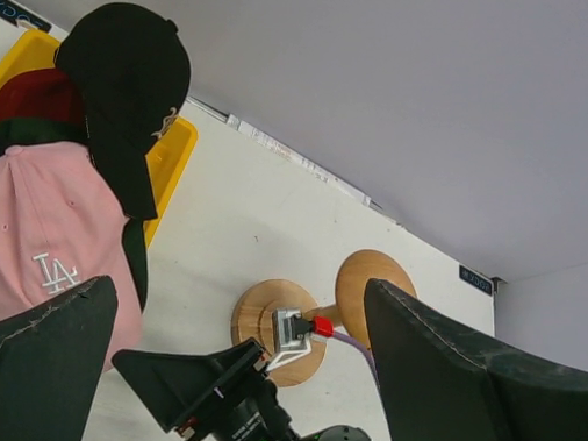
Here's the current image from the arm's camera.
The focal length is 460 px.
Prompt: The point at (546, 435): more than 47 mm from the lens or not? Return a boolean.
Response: True

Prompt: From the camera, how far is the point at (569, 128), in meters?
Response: 0.684 m

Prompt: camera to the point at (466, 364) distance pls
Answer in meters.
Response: 0.081 m

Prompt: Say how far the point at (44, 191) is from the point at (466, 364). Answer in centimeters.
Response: 39.2 cm

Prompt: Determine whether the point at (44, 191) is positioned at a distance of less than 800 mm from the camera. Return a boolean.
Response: True

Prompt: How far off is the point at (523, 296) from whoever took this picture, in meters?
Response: 1.036 m

